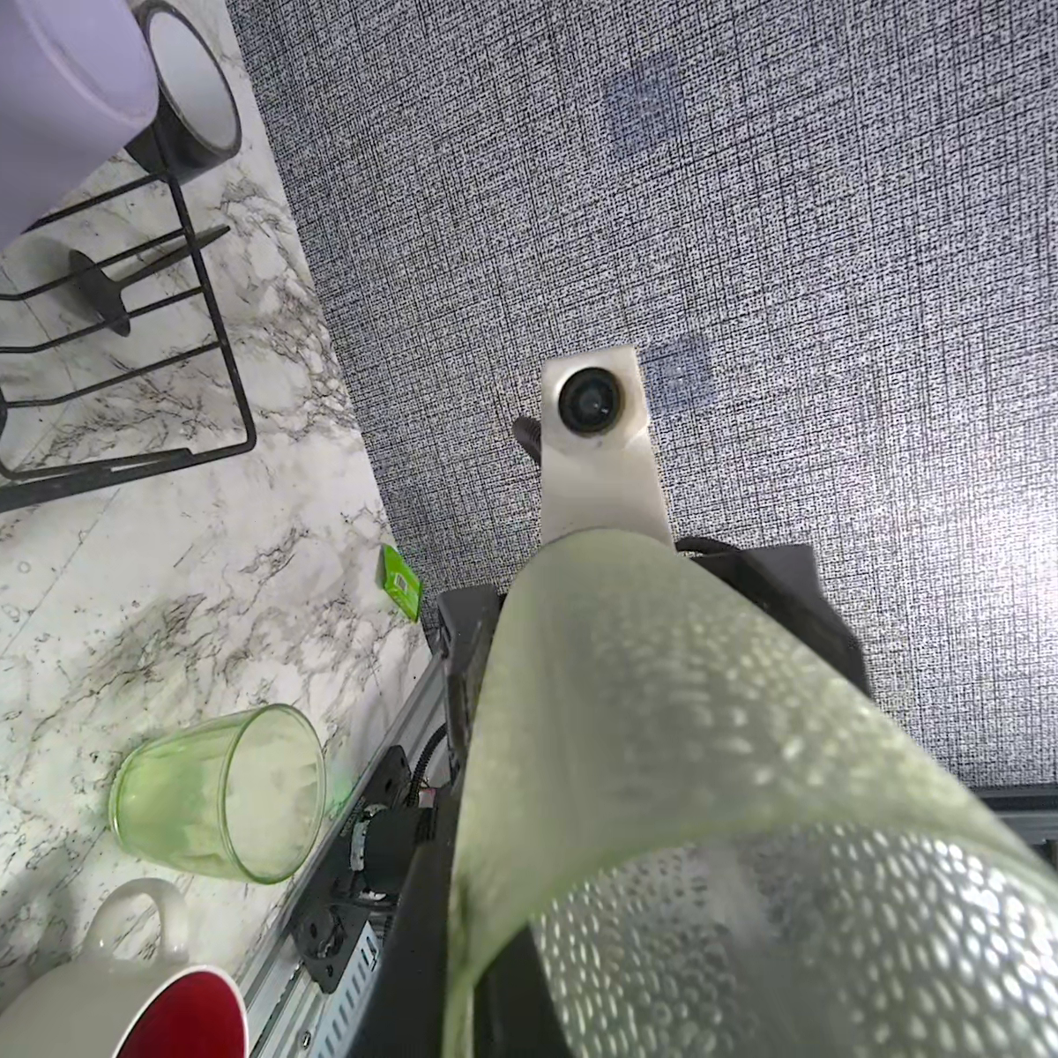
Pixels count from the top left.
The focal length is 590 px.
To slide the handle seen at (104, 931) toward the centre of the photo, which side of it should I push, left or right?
left

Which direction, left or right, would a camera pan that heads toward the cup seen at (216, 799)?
left

